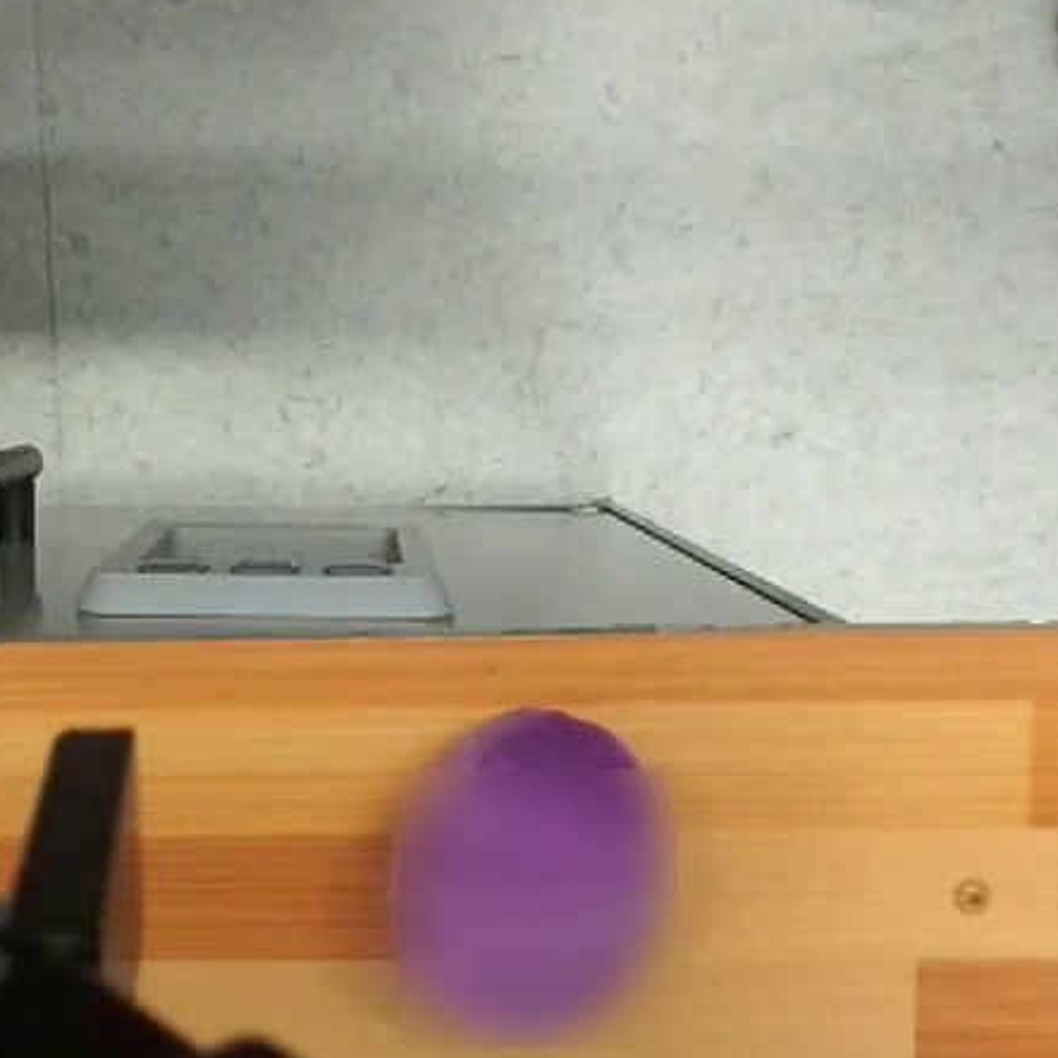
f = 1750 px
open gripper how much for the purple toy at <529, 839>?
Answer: 6.2 cm.
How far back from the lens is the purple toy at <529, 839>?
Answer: 39.6 cm.
